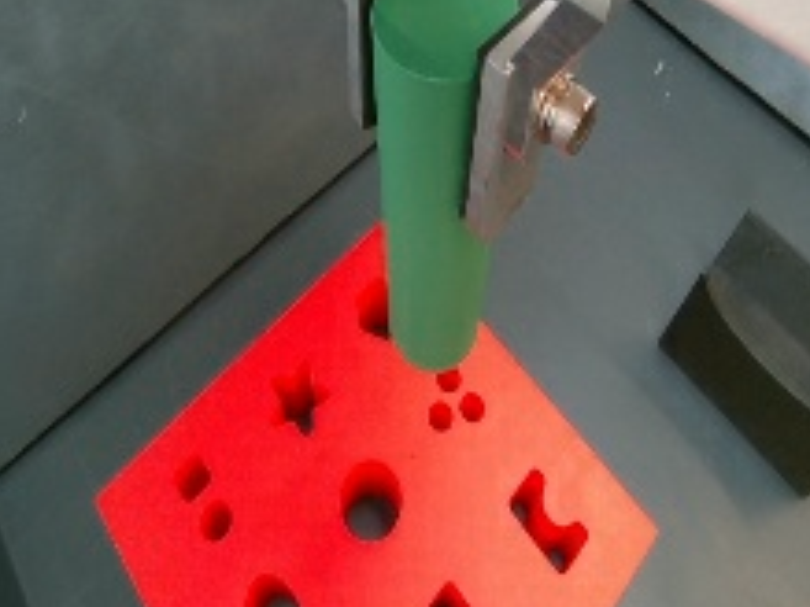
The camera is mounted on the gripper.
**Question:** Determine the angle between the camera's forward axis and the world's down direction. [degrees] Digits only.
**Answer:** 29

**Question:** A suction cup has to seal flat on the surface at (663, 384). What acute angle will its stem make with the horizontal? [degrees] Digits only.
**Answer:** 90

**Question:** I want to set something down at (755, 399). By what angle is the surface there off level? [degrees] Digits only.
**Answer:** 89

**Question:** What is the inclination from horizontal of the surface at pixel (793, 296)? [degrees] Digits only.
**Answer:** 42

